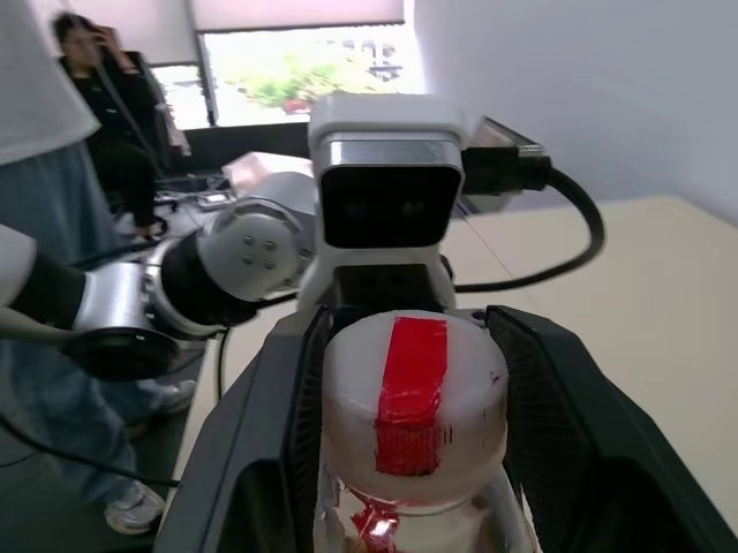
distance pixel column 28, row 251 to pixel column 105, row 331 (millimeters) = 64
pixel column 105, row 331 depth estimate (millimeters) = 279
estimated depth of pixel column 47, row 339 (millimeters) = 285
spatial distance pixel column 457, row 504 to pixel column 543, row 351 (millimeters) = 34
pixel column 28, row 251 z-depth (millimeters) = 267
